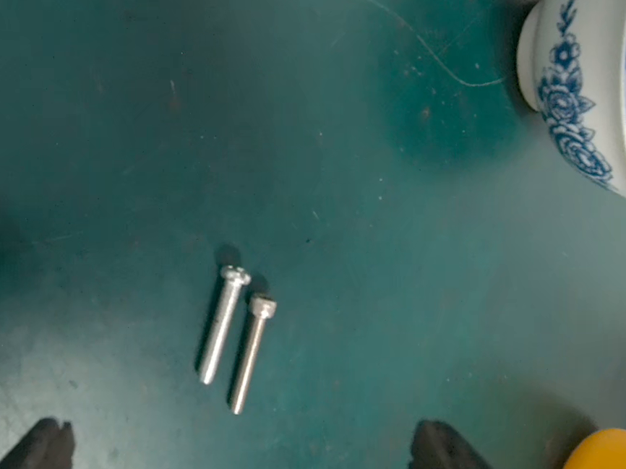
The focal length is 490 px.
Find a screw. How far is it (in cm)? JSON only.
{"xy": [233, 274], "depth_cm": 14.3}
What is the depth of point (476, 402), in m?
0.209
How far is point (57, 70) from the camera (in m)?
0.120
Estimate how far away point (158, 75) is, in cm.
13.2
